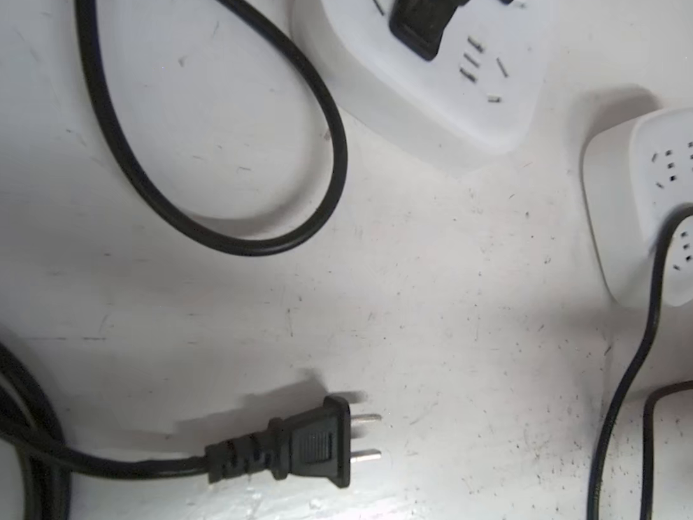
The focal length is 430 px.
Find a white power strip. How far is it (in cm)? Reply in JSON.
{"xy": [450, 108], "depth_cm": 15.3}
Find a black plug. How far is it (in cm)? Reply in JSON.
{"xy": [301, 445], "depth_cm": 14.0}
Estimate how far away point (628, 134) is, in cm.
21.2
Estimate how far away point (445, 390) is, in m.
0.19
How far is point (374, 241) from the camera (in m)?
0.17
